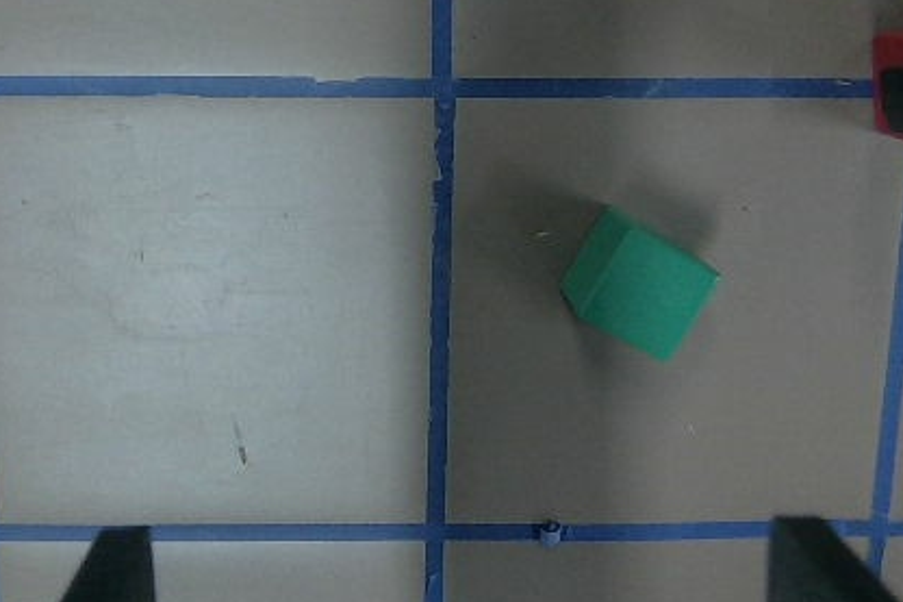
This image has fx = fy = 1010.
In the pointing direction, the distance still to close between the jaws and the green cube at (632, 285) is 29.9 centimetres.
Lining my fingers up with the green cube at (632, 285) takes a sideways move of 10.3 centimetres right.
